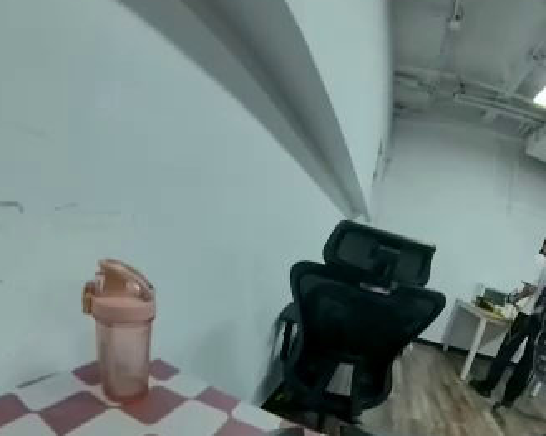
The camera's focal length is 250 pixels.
Give the depth of the surface at <442, 392> relative to the camera.
Answer: Around 1.42 m.
Find the depth of the surface at <422, 363>.
Answer: Looks like 1.95 m.
What's the distance from my viewpoint to the surface at <448, 249>?
Answer: Roughly 2.68 m.
Tell me the distance from the camera to the surface at <520, 335>.
Answer: Its depth is about 1.37 m.
Which is farther from the spot the photo was taken from, the surface at <103, 292> or the surface at <239, 252>?
Answer: That would be the surface at <239, 252>.
The surface at <126, 297> closer than 0.5 m to the lens? Yes or no?
Answer: yes
